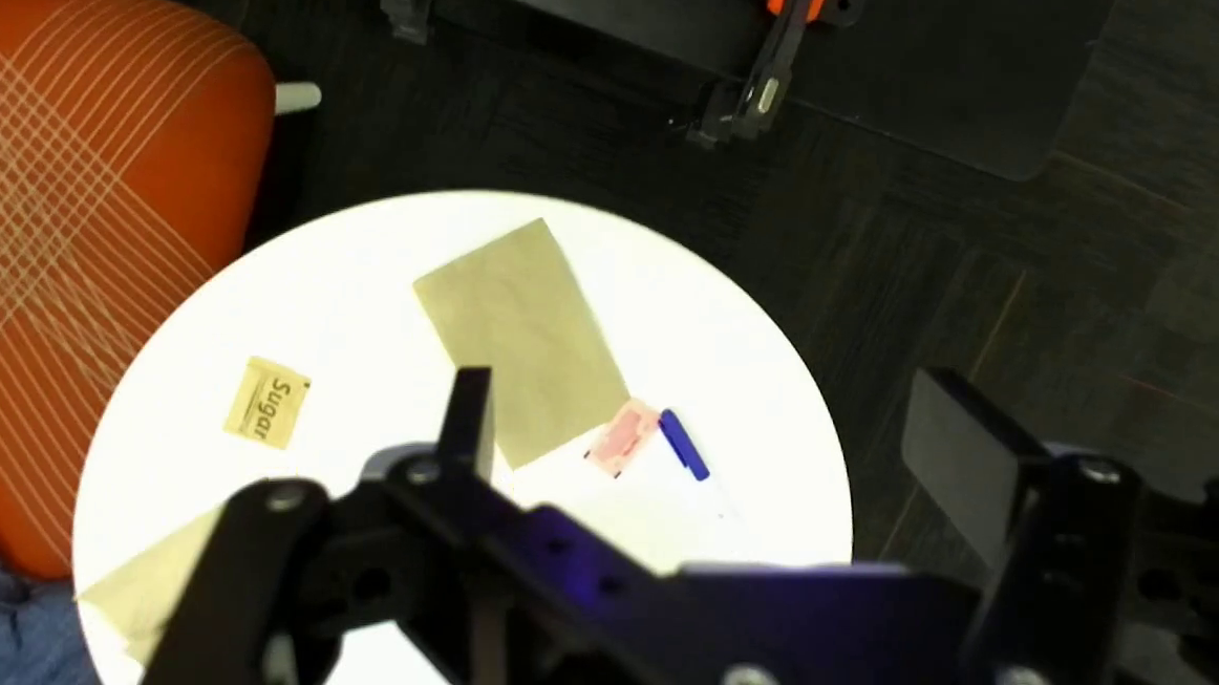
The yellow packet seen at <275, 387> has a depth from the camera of 559 millimetres.
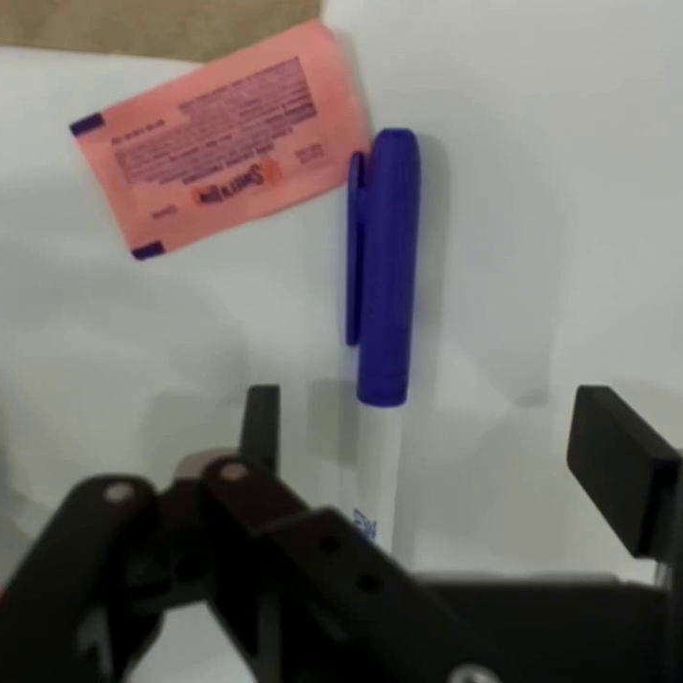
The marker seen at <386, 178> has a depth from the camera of 151 millimetres.
